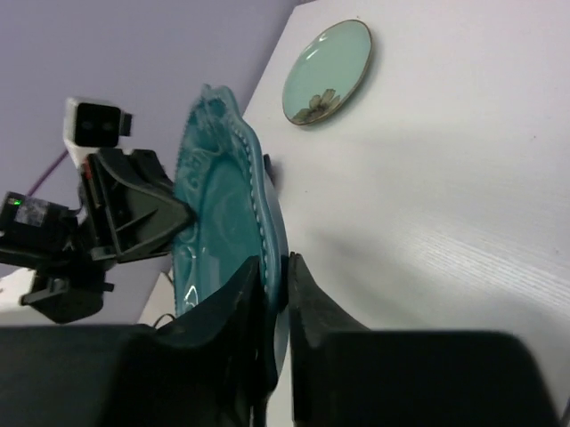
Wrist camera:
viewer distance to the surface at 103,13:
25.3 inches
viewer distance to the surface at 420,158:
16.6 inches
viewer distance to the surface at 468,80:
16.1 inches
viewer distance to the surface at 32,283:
15.2 inches
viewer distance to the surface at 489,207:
13.6 inches
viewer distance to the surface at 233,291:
4.0 inches
